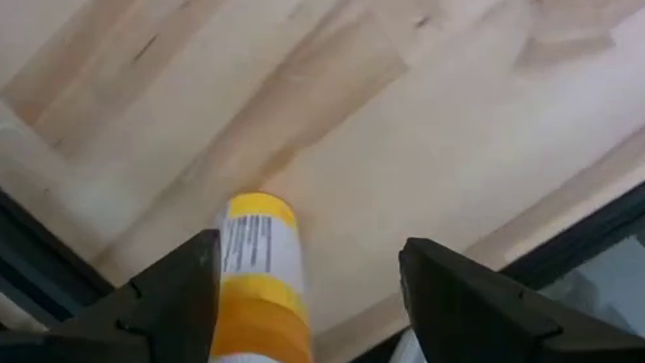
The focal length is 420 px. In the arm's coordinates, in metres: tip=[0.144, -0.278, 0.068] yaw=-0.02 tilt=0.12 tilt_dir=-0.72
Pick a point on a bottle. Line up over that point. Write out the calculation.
Bottle: pixel (256, 290)
Going straight down, the gripper lands at: (288, 162)
Error right in the picture ≈ -0.016 m
Error up in the picture ≈ -0.012 m
Picture right, in the arm's axes = (cos(yaw), sin(yaw)) = (cos(-0.02), sin(-0.02)) = (1.000, -0.020)
Picture up, in the arm's axes = (-sin(yaw), cos(yaw)) = (0.020, 1.000)
Move = error right * picture right + error up * picture up = -0.016 * (1.000, -0.020) + (-0.012) * (0.020, 1.000) = (-0.016, -0.012) m
Goal = tip + move = (0.144, -0.278) + (-0.016, -0.012) = (0.128, -0.290) m
Distance to move = sqrt((-0.016)^2 + (-0.012)^2) = 0.02000 m
Lined up to begin with (within 0.02 m)? 0.02000 >= 0.02, so no
